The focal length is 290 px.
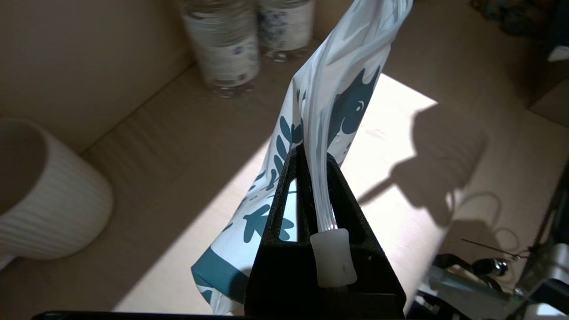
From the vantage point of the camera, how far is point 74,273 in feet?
0.831

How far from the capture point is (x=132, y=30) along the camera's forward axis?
274 millimetres

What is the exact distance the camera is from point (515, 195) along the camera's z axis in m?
1.067

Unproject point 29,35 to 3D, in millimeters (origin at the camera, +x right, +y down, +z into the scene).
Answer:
(-189, -96, 210)

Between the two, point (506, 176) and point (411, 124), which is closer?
point (411, 124)

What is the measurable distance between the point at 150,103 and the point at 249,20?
0.155 m

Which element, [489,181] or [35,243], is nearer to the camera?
[35,243]

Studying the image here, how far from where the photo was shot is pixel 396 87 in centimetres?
36.0

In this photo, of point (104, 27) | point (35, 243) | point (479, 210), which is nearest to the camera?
point (35, 243)

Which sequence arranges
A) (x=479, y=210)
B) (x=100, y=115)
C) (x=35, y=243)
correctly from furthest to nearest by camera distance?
1. (x=479, y=210)
2. (x=100, y=115)
3. (x=35, y=243)

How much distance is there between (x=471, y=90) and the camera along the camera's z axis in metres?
1.268

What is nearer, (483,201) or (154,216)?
(154,216)

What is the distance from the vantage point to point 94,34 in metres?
0.247

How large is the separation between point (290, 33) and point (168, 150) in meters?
0.191

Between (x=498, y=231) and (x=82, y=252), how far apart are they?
1205 mm

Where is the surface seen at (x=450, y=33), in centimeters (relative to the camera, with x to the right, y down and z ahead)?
(82.2, -65.7, 142.8)

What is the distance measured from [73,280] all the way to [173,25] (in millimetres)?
267

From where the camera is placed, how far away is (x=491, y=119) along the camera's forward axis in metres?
1.204

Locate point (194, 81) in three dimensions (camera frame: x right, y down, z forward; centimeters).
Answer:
(-11.3, -10.4, 35.7)

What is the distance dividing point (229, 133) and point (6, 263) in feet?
0.722

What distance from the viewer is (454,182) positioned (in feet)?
1.004

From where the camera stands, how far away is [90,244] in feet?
0.868

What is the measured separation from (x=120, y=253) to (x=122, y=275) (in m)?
0.020
